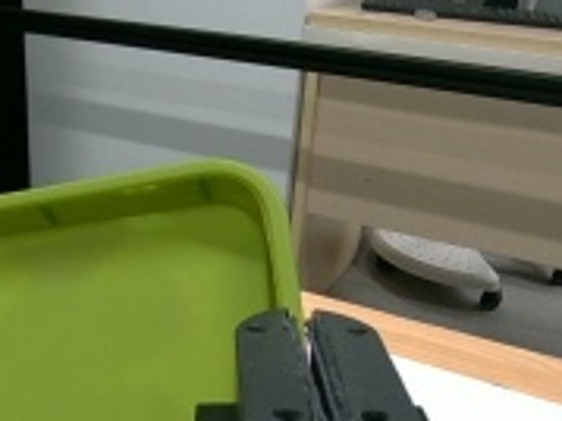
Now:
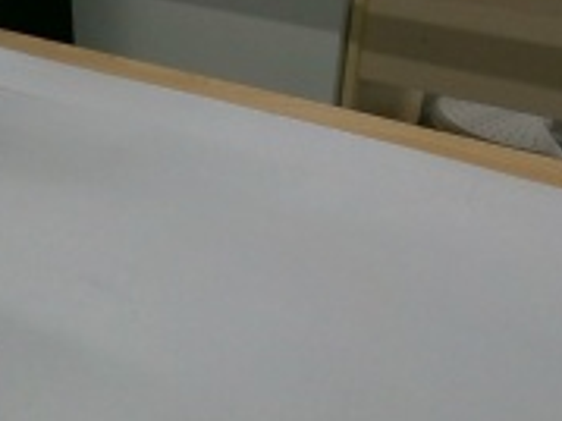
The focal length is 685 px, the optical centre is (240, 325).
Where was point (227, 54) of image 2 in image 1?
hidden
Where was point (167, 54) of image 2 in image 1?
hidden
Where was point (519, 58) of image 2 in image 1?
[456, 198]
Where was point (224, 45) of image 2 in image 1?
hidden
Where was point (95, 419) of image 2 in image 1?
out of view
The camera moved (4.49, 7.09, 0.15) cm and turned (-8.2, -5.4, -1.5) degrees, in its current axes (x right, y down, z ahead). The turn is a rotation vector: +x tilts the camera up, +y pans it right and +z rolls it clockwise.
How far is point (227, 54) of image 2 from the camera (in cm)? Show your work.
Same point in image 1: hidden, so can't triangulate
Depth: about 158.2 cm
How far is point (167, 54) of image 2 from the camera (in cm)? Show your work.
Same point in image 1: hidden, so can't triangulate
Depth: about 166.7 cm
